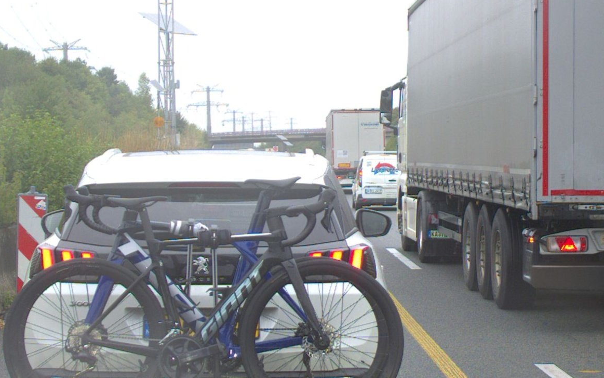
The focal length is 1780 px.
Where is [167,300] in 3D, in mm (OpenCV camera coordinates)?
(-564, 465, 7461)

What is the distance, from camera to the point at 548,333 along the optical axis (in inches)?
631

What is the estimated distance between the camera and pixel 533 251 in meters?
17.6

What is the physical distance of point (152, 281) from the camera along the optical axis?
745cm

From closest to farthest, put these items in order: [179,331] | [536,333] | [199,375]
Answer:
[199,375]
[179,331]
[536,333]

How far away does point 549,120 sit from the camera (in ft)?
50.2

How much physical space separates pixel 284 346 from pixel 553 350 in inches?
286

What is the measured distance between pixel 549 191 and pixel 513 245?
282 centimetres

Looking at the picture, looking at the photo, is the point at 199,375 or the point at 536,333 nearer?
the point at 199,375

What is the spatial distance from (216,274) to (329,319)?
0.55 metres

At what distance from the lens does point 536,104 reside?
1622 cm

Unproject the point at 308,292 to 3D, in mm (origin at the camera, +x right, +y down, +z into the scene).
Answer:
(26, 421, 7276)

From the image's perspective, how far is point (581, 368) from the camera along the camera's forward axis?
43.6 feet

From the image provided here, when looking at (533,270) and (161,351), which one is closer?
(161,351)

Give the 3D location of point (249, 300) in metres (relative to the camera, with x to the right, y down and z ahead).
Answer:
(-0.21, 0.44, 7.12)

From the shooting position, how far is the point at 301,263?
7265 mm

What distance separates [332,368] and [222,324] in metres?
0.67

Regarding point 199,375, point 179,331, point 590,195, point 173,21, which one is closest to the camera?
point 199,375

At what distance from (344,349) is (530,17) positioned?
8.31 metres

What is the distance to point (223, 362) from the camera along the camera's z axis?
7152 mm

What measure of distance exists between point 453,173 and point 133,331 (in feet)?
53.9

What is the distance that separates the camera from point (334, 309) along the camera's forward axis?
7.91 meters
